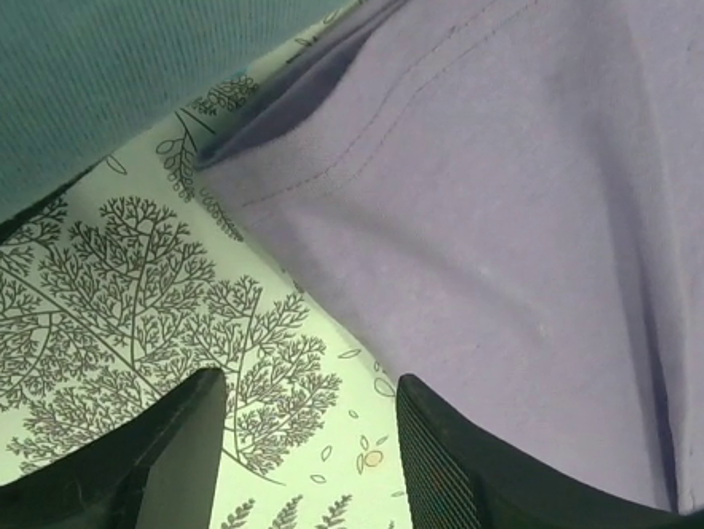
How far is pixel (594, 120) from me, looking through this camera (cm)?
19.0 centimetres

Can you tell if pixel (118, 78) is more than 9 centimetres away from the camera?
No

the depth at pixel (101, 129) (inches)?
2.8 inches

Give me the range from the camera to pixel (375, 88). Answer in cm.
16.4 centimetres

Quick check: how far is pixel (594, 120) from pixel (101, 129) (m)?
0.158 metres

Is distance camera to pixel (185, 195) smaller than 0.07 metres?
No

